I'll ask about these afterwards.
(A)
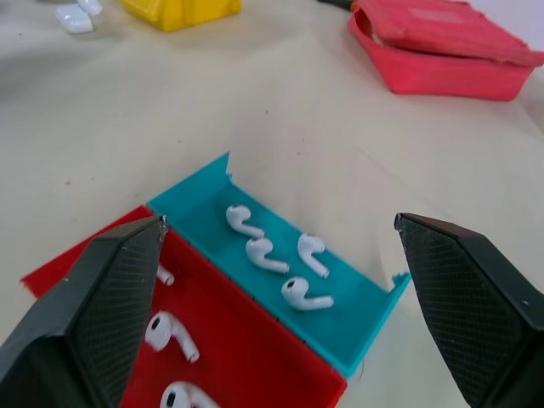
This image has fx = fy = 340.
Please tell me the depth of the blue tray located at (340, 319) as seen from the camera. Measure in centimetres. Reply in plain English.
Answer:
The blue tray located at (340, 319) appears at a camera distance of 19.2 cm.
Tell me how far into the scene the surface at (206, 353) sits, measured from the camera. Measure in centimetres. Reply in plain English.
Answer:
The surface at (206, 353) has a depth from the camera of 17.5 cm.
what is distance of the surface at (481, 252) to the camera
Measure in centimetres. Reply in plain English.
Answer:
The distance from the camera to the surface at (481, 252) is 7.0 cm.
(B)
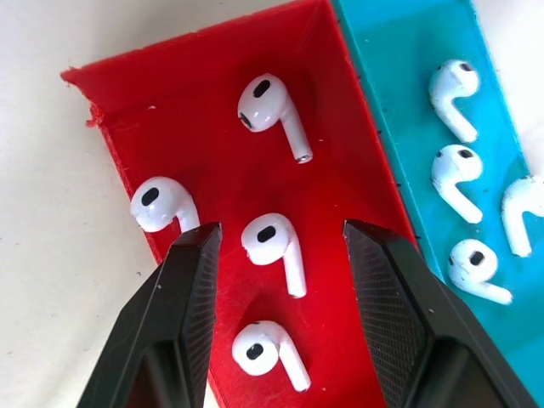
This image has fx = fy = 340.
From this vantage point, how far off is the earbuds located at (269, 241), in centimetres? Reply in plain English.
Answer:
In camera coordinates, the earbuds located at (269, 241) have a depth of 11.1 cm.
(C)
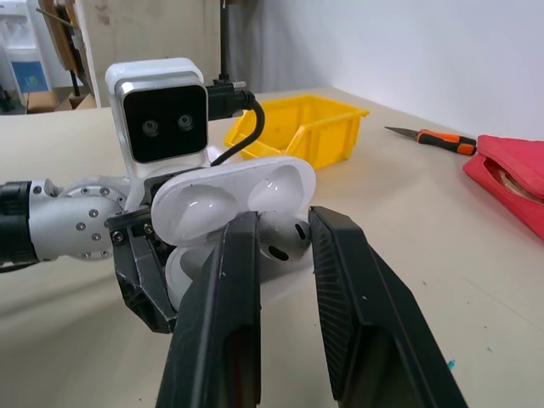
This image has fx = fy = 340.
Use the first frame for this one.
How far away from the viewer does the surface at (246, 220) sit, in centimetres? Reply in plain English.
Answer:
In camera coordinates, the surface at (246, 220) has a depth of 23.5 cm.
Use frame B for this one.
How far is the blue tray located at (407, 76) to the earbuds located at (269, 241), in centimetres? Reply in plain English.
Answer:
A string stretched from the blue tray located at (407, 76) to the earbuds located at (269, 241) would measure 8.2 cm.
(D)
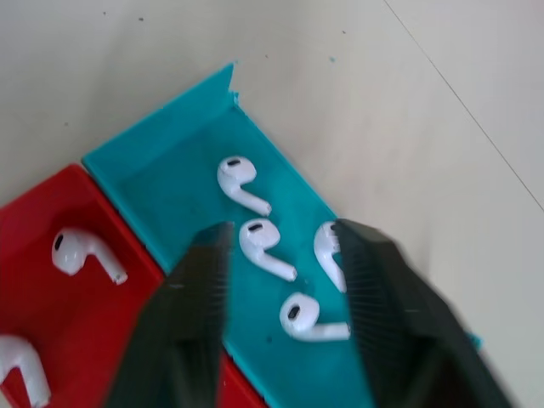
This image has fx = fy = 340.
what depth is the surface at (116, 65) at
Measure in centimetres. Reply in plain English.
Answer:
The surface at (116, 65) appears at a camera distance of 17.2 cm.
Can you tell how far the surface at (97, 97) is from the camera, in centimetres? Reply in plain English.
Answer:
The z-distance from the camera to the surface at (97, 97) is 16.8 cm.
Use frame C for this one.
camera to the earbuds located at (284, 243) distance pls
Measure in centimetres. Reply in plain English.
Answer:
The camera's distance to the earbuds located at (284, 243) comes out to 9.5 cm.
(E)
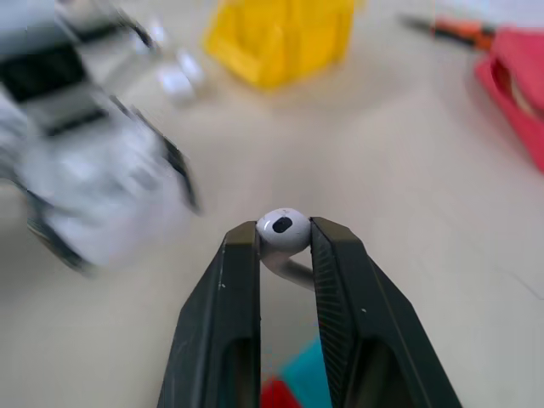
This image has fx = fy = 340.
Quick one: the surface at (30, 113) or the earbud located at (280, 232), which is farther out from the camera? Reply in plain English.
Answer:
For the earbud located at (280, 232) versus the surface at (30, 113), the deeper object is the surface at (30, 113).
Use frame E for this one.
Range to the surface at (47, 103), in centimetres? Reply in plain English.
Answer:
Looking through the camera, the surface at (47, 103) is about 16.7 cm away.
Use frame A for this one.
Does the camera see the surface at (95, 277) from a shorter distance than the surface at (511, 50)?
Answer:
yes
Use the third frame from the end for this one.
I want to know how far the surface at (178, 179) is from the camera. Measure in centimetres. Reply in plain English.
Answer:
By my estimate, the surface at (178, 179) is 10.0 cm from the camera.
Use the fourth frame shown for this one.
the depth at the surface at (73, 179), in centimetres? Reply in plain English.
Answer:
The surface at (73, 179) appears at a camera distance of 14.4 cm.
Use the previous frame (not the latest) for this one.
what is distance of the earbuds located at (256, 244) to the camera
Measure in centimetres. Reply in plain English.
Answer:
Measured from the camera, the earbuds located at (256, 244) are 15.6 cm away.
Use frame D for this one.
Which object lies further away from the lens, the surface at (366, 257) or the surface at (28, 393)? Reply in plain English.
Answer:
Of the surface at (366, 257) and the surface at (28, 393), the more distant from the viewpoint is the surface at (28, 393).
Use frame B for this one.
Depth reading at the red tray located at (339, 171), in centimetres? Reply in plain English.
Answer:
The distance from the camera to the red tray located at (339, 171) is 12.4 cm.
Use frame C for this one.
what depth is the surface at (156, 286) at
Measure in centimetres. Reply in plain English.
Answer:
The estimated depth of the surface at (156, 286) from the camera is 12.3 cm.
